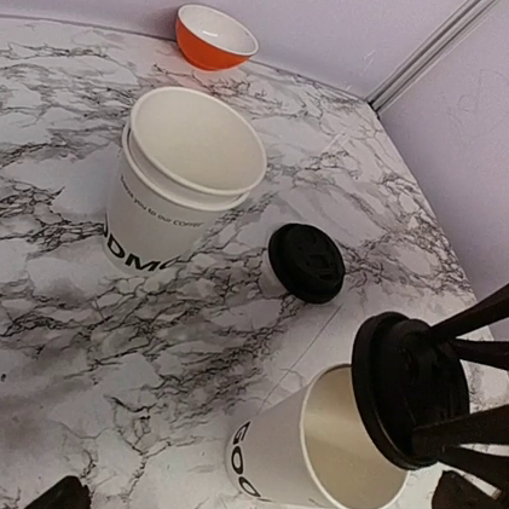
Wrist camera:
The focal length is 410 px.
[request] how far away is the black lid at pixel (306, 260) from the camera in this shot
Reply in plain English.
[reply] The camera is separated from the black lid at pixel (306, 260) by 38.9 cm.
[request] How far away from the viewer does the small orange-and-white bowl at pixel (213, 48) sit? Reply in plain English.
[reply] Relative to the camera, the small orange-and-white bowl at pixel (213, 48) sits at a depth of 43.6 cm.
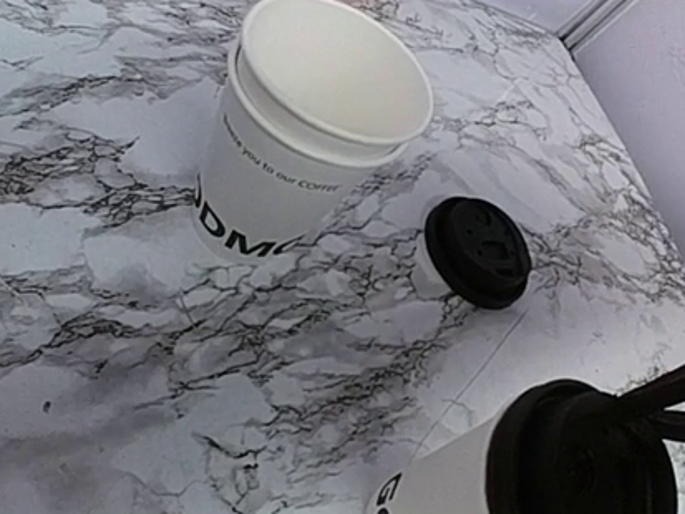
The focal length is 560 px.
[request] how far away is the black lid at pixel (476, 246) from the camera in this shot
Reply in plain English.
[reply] The camera is separated from the black lid at pixel (476, 246) by 38.0 cm.
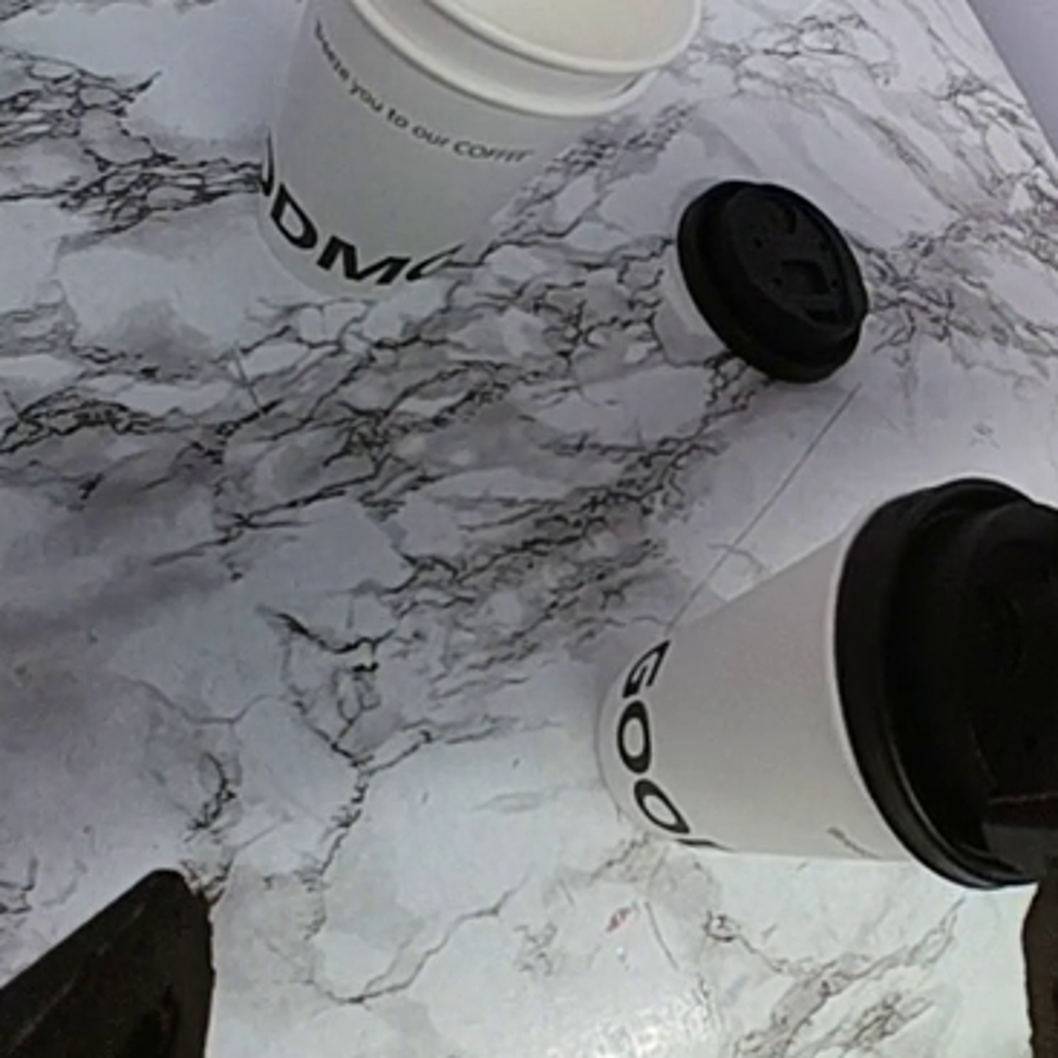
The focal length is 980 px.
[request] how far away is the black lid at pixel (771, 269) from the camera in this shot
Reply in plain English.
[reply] The camera is separated from the black lid at pixel (771, 269) by 36.3 cm.
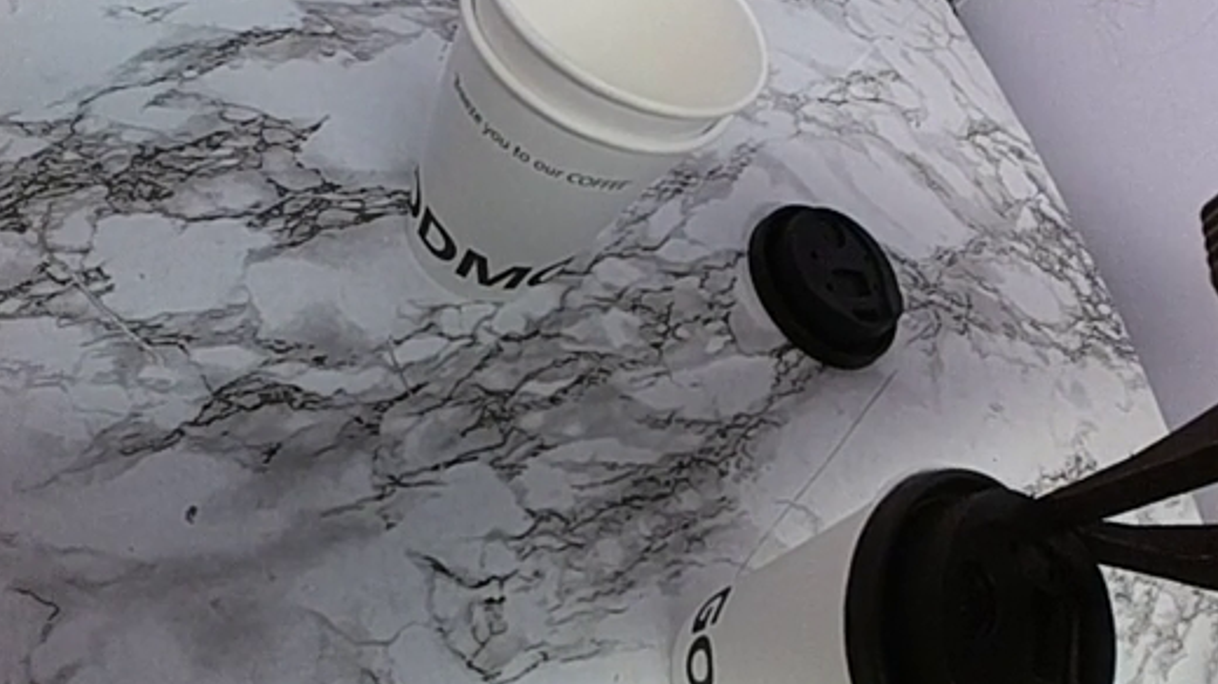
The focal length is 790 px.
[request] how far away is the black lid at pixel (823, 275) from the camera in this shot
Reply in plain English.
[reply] The camera is separated from the black lid at pixel (823, 275) by 36.3 cm.
